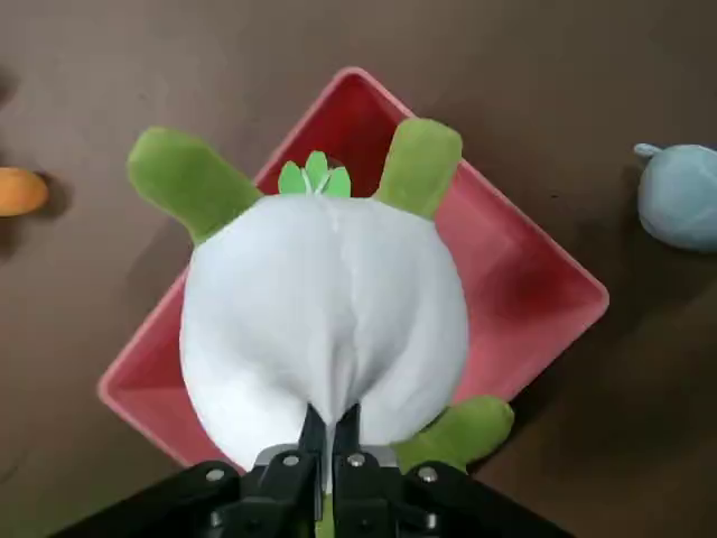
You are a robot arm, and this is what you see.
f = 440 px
[INFO] camera depth of the spot at x=111, y=346: 43.9 cm
[INFO] lens-to-spot at x=122, y=212 distance: 41.3 cm
[INFO] farther from camera (the spot at x=179, y=19 vs the spot at x=388, y=275): The spot at x=179, y=19
[INFO] depth margin the spot at x=608, y=144 over the spot at x=213, y=436: 20.5 cm
[INFO] depth of the spot at x=645, y=430: 40.3 cm
[INFO] distance the spot at x=608, y=144 to the spot at x=111, y=346: 50.4 cm
